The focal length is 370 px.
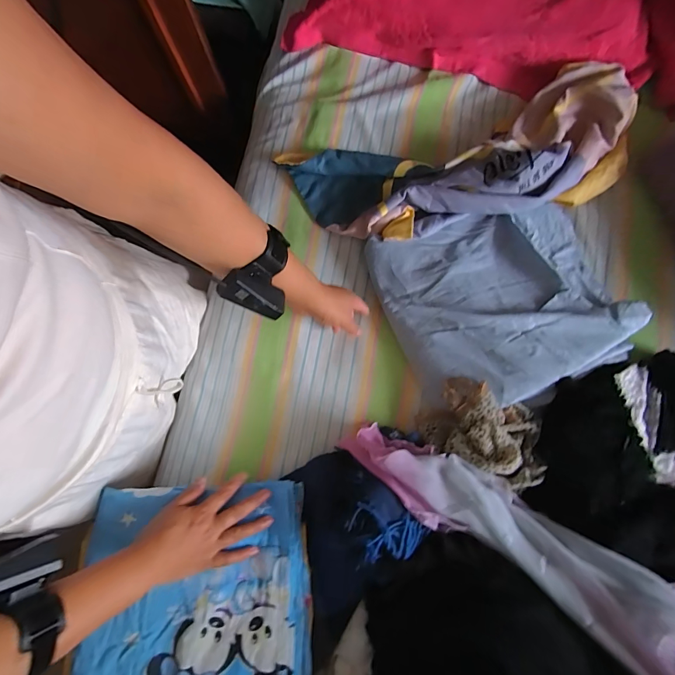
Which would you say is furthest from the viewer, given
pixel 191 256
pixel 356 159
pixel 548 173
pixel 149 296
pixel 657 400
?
pixel 356 159

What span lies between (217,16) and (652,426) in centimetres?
108.7

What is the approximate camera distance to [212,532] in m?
0.48

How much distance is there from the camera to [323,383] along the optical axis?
0.62 metres

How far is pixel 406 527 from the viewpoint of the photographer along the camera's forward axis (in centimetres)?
48.7

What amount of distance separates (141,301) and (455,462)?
46.6cm

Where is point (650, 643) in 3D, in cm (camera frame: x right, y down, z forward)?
(35.0, 34.2, 41.7)

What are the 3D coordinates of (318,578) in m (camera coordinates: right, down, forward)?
(-0.026, 0.324, 0.501)

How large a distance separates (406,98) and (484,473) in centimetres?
67.3

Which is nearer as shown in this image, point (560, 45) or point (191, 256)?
point (191, 256)

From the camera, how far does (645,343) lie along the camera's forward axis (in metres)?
0.61

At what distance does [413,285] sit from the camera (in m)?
0.60

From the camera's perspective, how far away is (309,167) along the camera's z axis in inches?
26.26

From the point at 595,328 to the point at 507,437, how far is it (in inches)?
8.50

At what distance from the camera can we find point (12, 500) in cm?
27.8

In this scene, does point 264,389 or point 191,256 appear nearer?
point 191,256

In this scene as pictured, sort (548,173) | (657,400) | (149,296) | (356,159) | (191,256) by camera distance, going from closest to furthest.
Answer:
(191,256) → (149,296) → (657,400) → (548,173) → (356,159)

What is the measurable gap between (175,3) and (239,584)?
2.963 feet

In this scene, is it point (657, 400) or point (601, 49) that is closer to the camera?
point (657, 400)

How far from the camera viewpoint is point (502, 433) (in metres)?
0.54

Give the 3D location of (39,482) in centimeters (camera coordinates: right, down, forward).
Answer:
(-23.1, 11.3, 28.9)

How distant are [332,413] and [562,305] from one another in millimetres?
403

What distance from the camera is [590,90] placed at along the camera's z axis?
0.64 metres
